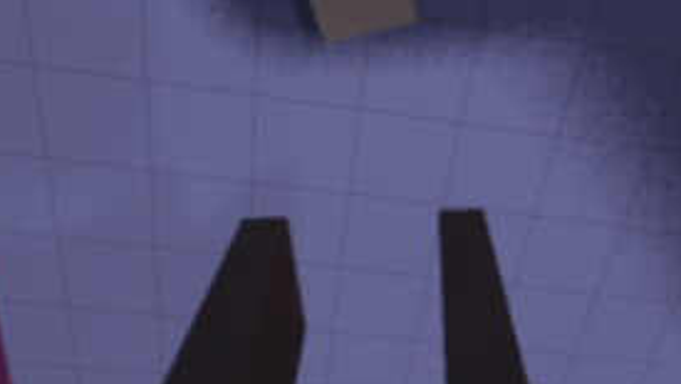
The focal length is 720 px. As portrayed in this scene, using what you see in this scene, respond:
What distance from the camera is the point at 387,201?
0.682 ft

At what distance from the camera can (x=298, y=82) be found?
0.19 m

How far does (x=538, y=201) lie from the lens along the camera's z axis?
203mm

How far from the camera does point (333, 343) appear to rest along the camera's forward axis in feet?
0.79

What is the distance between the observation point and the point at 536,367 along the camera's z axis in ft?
0.79
